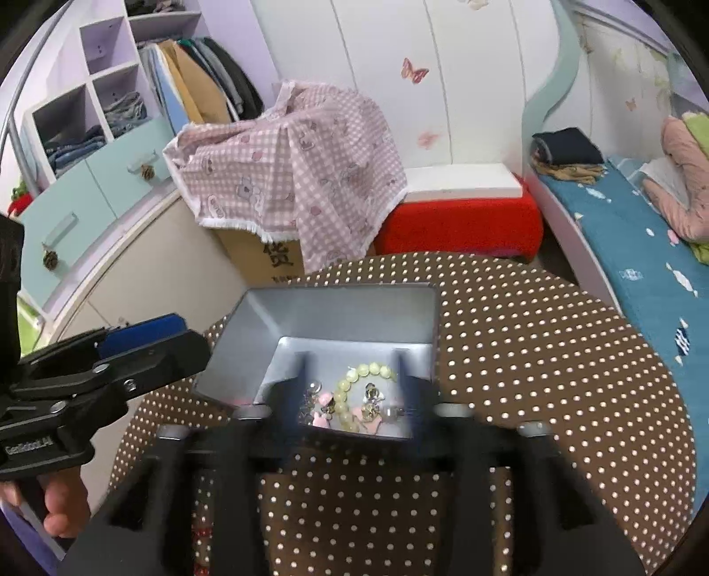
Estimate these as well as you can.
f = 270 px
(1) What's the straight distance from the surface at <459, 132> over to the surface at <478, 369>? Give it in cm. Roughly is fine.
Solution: 131cm.
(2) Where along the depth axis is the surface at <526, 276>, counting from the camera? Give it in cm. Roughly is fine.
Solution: 22cm.
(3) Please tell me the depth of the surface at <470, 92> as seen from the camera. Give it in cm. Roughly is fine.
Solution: 91cm.
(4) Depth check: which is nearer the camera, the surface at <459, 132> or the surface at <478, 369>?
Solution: The surface at <478, 369>.
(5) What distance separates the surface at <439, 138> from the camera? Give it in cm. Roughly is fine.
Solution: 113cm.
